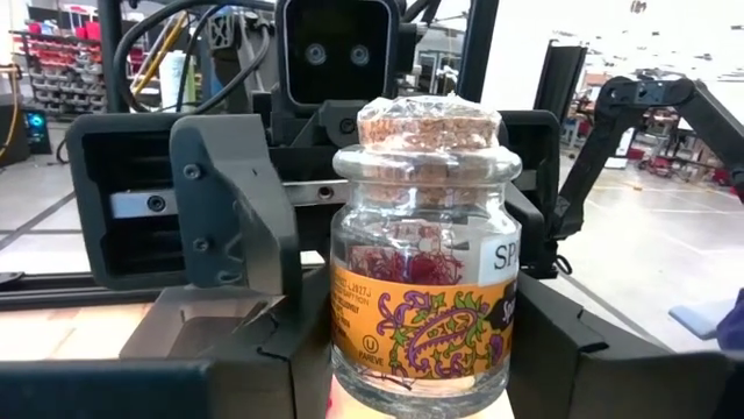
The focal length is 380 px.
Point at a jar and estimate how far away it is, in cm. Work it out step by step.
Position in the image: (424, 244)
Endpoints: (332, 253), (518, 260)
Span in the image = √((518 - 332)² + (260 - 253)²) = 186 px
Real span ≈ 3.8 cm
Depth = focal length · real span / span in the image = 380 · 3.8 / 186 = 7.8 cm
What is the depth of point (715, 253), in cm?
334.7
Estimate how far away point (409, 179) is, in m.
0.071
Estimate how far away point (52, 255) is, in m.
2.233
